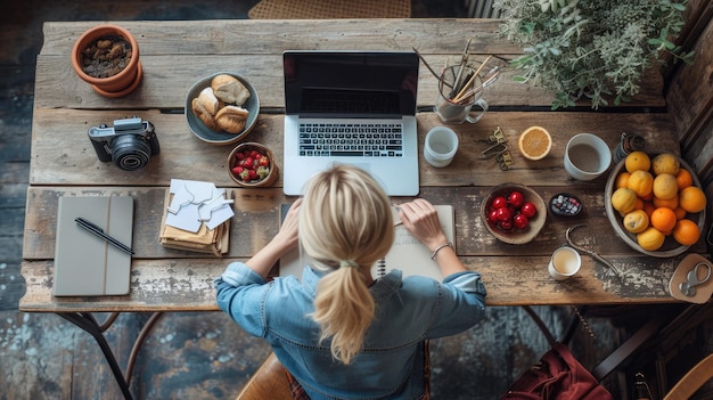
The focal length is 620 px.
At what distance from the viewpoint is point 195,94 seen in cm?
180

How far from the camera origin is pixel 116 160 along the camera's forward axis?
1.69m

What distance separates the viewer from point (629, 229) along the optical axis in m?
1.70

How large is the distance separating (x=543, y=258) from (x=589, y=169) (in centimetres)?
30

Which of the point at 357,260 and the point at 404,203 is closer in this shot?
the point at 357,260

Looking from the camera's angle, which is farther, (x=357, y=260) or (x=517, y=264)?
(x=517, y=264)

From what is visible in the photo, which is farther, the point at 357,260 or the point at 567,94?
the point at 567,94

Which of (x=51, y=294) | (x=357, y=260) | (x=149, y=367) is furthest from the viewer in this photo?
(x=149, y=367)

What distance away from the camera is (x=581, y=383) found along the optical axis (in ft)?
5.68

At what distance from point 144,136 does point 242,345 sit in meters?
1.11

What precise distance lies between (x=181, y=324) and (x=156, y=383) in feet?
0.79

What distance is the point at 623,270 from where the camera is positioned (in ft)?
5.65

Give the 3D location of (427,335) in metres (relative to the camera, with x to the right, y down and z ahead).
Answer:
(0.18, 0.34, 1.55)

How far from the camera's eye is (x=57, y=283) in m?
1.65

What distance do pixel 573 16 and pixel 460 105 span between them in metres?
0.37

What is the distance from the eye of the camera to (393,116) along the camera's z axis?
5.92 ft

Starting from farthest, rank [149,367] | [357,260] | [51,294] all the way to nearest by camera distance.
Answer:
[149,367], [51,294], [357,260]

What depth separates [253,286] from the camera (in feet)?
5.19

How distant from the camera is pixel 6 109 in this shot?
2.66 meters

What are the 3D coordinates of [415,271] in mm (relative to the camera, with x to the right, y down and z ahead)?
(159, 195, 1693)

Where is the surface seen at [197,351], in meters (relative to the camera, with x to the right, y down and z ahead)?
(-0.63, 0.60, 2.47)

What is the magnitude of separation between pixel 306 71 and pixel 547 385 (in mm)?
1102

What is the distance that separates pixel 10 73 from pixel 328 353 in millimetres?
2098
